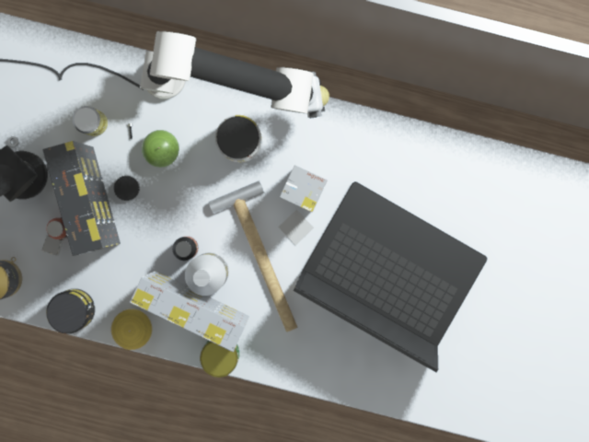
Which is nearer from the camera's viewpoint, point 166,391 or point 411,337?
point 411,337

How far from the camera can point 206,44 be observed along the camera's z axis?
4105mm

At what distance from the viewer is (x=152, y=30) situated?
4104 mm

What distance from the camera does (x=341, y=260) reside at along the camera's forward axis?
3.179 meters

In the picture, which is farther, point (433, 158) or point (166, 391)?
point (166, 391)

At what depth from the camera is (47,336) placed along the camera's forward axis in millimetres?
4112

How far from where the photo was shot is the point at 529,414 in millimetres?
3194

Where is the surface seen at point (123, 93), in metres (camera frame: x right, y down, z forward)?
(-0.340, -0.254, 3.188)

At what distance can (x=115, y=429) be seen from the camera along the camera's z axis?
411.4 cm

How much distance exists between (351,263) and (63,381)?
3.988 feet

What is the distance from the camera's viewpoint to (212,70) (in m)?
2.654

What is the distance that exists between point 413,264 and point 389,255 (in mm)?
51

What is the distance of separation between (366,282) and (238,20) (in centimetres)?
79.6

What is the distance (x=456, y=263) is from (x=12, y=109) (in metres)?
0.935

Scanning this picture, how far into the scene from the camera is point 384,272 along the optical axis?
10.426 ft

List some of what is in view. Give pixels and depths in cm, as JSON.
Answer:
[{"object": "bottle", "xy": [56, 228], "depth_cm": 307.8}]

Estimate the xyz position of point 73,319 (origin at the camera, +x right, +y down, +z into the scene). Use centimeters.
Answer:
(-42.5, 19.0, 307.0)
